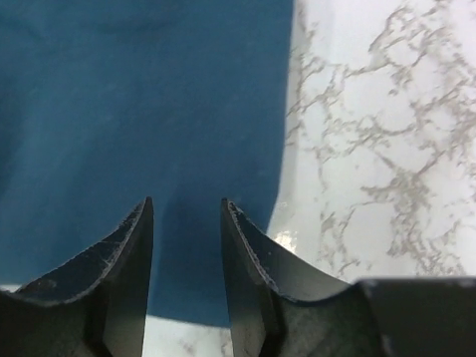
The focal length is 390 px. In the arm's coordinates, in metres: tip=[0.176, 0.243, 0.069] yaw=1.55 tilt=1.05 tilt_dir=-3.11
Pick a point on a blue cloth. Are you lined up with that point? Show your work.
Blue cloth: at (101, 70)
Going straight down, the gripper lands at: (196, 214)
Offset right in the picture ≈ -0.049 m
Offset up in the picture ≈ 0.076 m
Picture right, in the arm's axes = (cos(yaw), sin(yaw)) = (cos(1.55), sin(1.55)) = (0.021, 1.000)
Picture up, in the arm's axes = (-sin(yaw), cos(yaw)) = (-1.000, 0.021)
Move = offset right × picture right + offset up × picture up = -0.049 × (0.021, 1.000) + 0.076 × (-1.000, 0.021) = (-0.077, -0.047) m
New position = tip + move = (0.176, 0.243) + (-0.077, -0.047) = (0.099, 0.196) m
Length of the move = √((-0.077)² + (-0.047)²) = 0.090 m
Lined up (within 0.02 m)? 0.090 ≥ 0.02, so no
